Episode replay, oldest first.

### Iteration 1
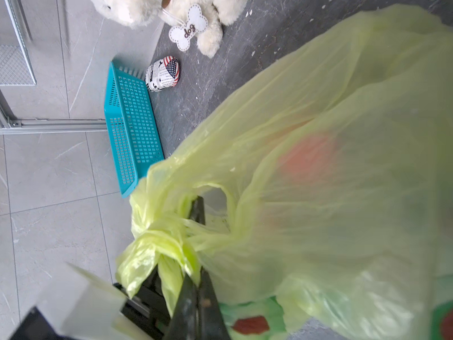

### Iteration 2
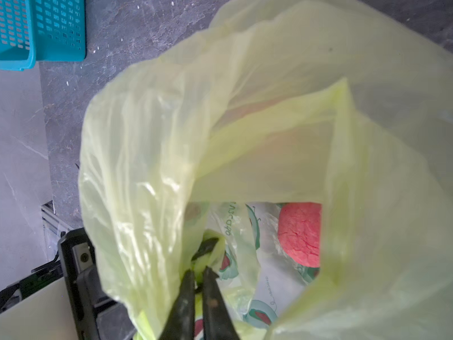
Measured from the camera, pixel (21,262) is fifty-five centimetres away.
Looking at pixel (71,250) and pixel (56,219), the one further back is pixel (56,219).
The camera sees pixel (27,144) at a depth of fifty-one centimetres.
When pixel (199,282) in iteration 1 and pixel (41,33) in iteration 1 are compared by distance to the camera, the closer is pixel (199,282) in iteration 1.
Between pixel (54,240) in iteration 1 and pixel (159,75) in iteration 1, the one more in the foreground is pixel (159,75) in iteration 1.
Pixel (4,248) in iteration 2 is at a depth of fifty-one centimetres.
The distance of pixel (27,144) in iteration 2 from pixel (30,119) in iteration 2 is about seven centimetres.
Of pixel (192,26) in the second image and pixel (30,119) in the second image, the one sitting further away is pixel (30,119) in the second image.
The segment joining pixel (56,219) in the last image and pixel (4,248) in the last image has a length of eighteen centimetres.
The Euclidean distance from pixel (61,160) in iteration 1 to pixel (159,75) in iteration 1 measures fifty-five centimetres.
